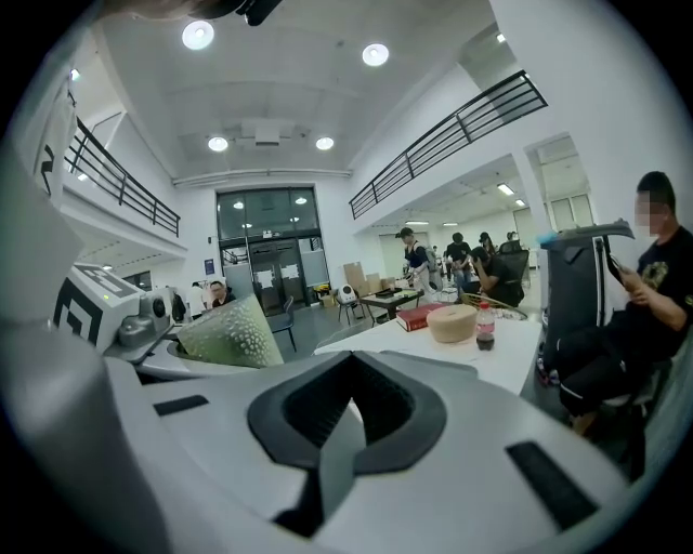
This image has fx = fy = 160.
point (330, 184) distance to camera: 5.79m
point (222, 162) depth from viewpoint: 3.64m
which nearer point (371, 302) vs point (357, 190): point (371, 302)
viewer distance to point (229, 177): 4.15m
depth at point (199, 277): 3.90m
